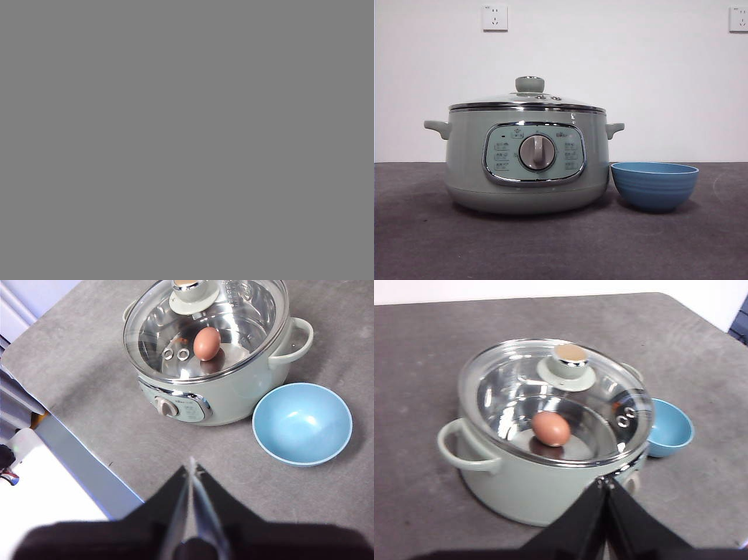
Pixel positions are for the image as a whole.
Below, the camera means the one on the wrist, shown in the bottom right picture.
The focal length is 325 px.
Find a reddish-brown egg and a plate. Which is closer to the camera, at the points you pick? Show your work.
Reddish-brown egg: at (550, 429), depth: about 42.8 cm
Plate: at (669, 429), depth: about 58.1 cm
Depths: 42.8 < 58.1
Closer: reddish-brown egg
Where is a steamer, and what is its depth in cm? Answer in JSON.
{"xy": [528, 477], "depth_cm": 33.0}
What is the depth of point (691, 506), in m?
0.500
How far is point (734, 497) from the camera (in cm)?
53.5
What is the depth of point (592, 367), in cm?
49.1
